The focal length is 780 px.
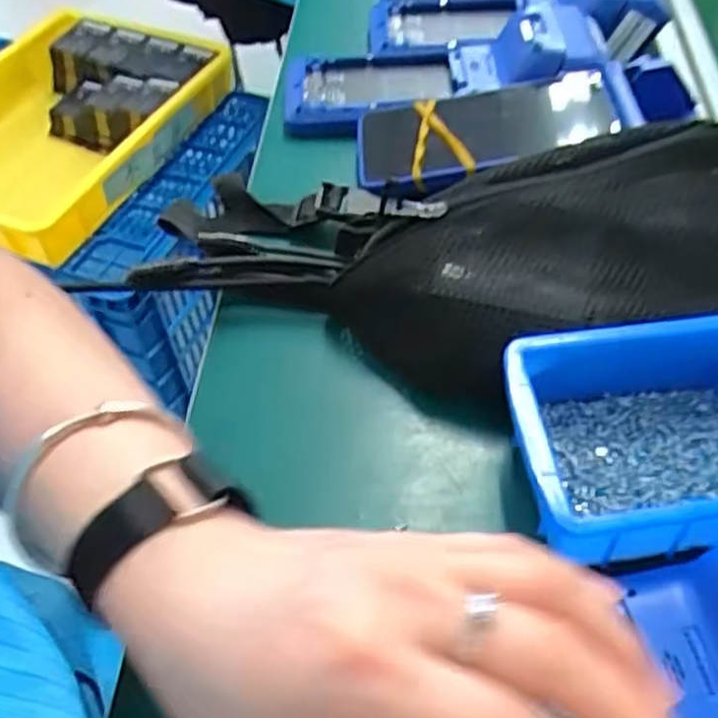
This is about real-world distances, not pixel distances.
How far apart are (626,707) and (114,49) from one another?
1.075m

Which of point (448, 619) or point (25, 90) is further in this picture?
point (25, 90)

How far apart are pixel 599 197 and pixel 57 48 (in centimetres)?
90.5

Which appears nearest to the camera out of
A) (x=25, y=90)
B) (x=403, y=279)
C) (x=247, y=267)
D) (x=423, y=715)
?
(x=423, y=715)

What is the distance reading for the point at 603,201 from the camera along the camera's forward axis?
1.274 feet

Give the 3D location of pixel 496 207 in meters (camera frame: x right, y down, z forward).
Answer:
(0.070, -0.077, 0.390)

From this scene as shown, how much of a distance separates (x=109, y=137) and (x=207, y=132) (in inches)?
5.58

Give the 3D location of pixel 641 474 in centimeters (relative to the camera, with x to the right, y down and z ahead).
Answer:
(13.1, 5.4, 35.1)

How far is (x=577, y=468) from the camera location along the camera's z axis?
1.156ft

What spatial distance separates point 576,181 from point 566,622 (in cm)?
25.8

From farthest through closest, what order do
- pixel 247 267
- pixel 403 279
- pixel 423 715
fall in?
1. pixel 247 267
2. pixel 403 279
3. pixel 423 715

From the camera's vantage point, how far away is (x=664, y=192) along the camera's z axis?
395 millimetres

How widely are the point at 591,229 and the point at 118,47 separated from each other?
87.0 cm

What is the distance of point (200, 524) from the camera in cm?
24.0

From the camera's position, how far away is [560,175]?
39.5cm

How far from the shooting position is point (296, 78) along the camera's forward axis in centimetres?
54.1

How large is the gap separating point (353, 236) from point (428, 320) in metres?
0.073

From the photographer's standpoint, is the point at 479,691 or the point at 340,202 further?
the point at 340,202

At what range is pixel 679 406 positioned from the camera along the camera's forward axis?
372 mm

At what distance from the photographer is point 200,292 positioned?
42.5 centimetres

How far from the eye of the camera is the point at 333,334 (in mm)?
428

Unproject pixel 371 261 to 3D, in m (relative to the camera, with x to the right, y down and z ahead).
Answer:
(0.007, -0.049, 0.394)

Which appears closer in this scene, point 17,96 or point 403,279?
point 403,279
